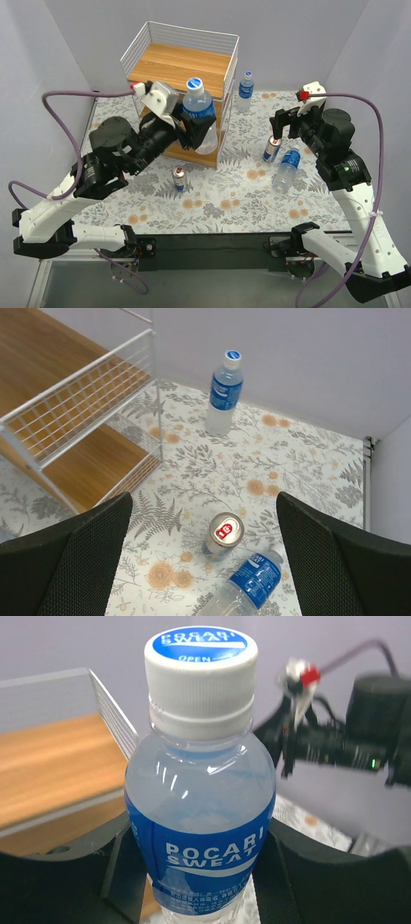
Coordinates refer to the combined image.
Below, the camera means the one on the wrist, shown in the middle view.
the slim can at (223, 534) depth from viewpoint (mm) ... 366
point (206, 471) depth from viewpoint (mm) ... 567
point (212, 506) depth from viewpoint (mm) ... 526
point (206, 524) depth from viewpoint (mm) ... 507
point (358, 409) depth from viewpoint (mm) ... 614
